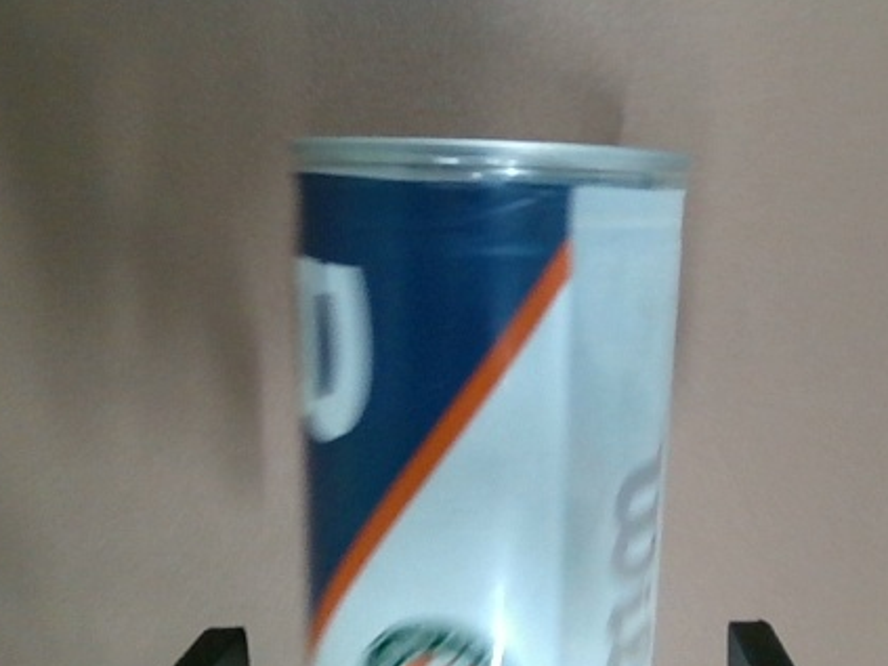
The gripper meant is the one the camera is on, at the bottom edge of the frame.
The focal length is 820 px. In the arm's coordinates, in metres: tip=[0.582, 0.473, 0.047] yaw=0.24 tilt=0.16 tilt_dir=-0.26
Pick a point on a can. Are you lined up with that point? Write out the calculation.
Can: at (490, 282)
Going straight down, the gripper lands at: (490, 639)
Gap right in the image ≈ -0.001 m
Gap up in the image ≈ 0.076 m
Image right, in the arm's axes = (cos(yaw), sin(yaw)) = (cos(0.24), sin(0.24)) = (0.971, 0.238)
Image up, in the arm's axes = (-sin(yaw), cos(yaw)) = (-0.238, 0.971)
Move = gap right × image right + gap up × image up = -0.001 × (0.971, 0.238) + 0.076 × (-0.238, 0.971) = (-0.019, 0.074) m
Goal = tip + move = (0.582, 0.473) + (-0.019, 0.074) = (0.563, 0.547) m
Length of the move = √((-0.019)² + 0.074²) = 0.076 m
Lined up (within 0.02 m)? 0.076 ≥ 0.02, so no
